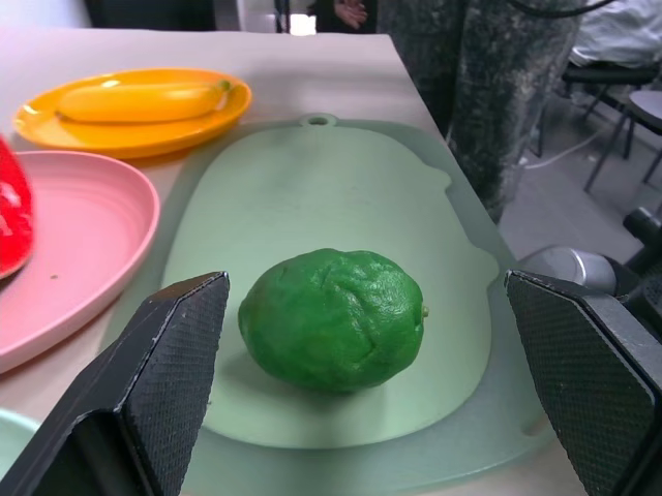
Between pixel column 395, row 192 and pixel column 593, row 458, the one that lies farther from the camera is pixel column 395, row 192.
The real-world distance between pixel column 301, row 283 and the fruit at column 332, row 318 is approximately 0.017 m.
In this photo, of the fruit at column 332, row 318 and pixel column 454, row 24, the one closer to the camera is the fruit at column 332, row 318.
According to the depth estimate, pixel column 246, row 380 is 0.166 m from the camera.
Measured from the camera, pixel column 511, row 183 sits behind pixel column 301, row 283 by 0.729 m.
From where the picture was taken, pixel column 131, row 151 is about 0.302 m away.
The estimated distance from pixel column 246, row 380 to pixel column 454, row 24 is 0.761 m.
